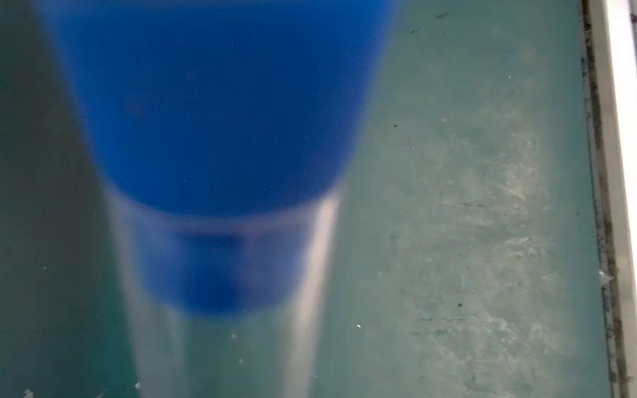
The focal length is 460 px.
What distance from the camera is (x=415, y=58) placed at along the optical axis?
23.8 centimetres

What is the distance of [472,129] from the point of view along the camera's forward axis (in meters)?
0.23

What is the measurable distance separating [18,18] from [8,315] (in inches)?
6.21

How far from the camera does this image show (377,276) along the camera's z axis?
21.8 centimetres

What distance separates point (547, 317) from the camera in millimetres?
218

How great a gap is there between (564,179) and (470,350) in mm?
82

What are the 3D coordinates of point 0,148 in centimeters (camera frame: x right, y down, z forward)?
(-17.5, -2.6, 22.2)

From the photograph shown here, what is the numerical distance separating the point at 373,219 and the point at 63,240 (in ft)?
0.51

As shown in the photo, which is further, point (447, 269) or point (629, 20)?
point (629, 20)

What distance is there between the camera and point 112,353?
0.21 metres

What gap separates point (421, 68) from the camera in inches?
9.35

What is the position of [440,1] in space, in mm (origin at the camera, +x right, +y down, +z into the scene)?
(57, -91, 244)

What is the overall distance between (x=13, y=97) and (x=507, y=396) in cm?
27.9

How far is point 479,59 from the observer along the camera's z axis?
0.785ft

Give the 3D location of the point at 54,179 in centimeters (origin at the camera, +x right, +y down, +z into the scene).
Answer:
(-14.1, -0.9, 22.0)

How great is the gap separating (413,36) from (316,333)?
14.2 cm

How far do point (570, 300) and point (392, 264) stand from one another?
0.07 m

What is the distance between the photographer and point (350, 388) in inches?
8.22

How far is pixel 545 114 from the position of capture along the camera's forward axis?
0.772 ft
